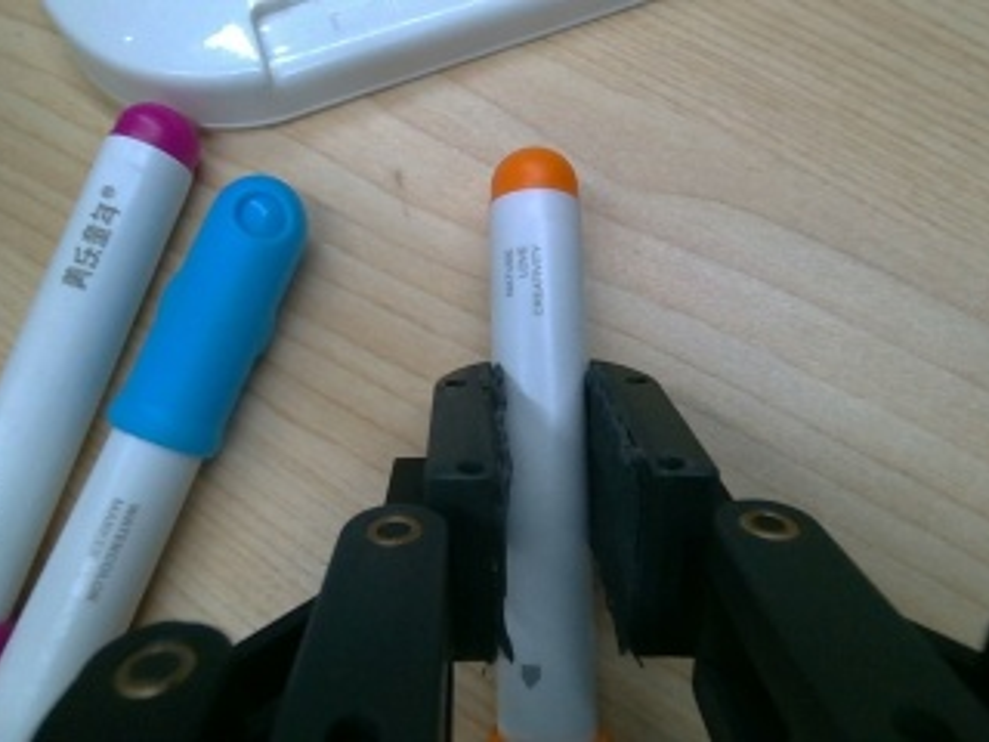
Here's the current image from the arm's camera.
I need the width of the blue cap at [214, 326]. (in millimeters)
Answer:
It's about 17 millimetres across.
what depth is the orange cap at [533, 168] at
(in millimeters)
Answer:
I'd estimate 93 millimetres.
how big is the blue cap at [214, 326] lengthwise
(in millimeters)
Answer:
It's 47 millimetres long.
